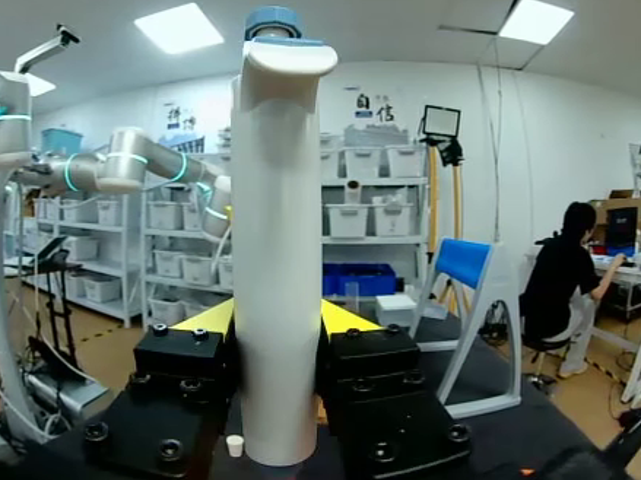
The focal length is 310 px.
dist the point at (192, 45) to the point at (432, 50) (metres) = 2.239
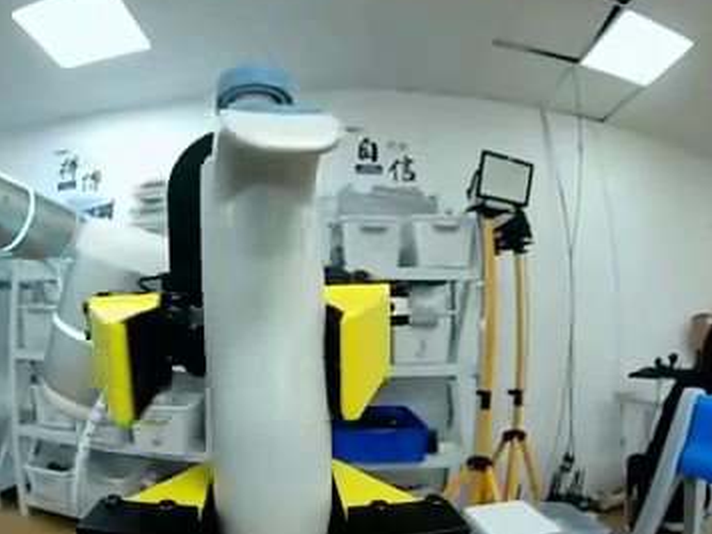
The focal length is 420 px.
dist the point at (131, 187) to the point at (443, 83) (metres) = 2.090
